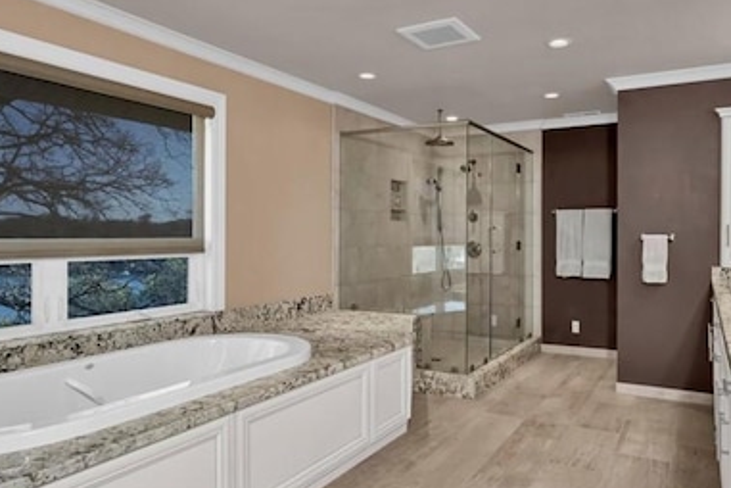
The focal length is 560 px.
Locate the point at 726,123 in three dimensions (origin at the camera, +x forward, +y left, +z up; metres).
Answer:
(3.60, -2.53, 0.84)

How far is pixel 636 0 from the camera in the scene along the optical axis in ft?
8.41

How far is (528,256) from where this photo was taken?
228 inches

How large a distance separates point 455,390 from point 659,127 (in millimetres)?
2517

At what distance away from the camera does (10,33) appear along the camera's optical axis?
2.66m

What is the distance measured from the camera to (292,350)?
2.93 meters

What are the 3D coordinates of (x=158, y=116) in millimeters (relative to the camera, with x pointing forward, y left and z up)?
(3353, 1167, 741)

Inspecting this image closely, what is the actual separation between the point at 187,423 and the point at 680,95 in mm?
3784

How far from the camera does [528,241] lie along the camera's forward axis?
580 centimetres

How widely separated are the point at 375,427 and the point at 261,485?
877 mm

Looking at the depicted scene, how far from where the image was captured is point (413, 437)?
352 centimetres

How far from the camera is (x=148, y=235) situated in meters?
3.32

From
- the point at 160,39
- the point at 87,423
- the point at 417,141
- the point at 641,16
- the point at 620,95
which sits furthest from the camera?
the point at 417,141

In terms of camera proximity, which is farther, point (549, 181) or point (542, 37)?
point (549, 181)

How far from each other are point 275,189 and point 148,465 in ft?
7.58

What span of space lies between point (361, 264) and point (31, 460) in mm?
3159

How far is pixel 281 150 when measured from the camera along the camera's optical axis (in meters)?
4.09

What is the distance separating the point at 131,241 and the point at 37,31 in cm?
110

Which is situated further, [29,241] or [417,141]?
[417,141]

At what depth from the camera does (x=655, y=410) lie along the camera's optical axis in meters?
3.78

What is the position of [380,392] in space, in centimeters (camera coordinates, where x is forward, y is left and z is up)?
(328, -11, -85)

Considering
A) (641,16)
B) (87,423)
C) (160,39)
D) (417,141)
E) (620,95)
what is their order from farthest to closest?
(417,141), (620,95), (160,39), (641,16), (87,423)
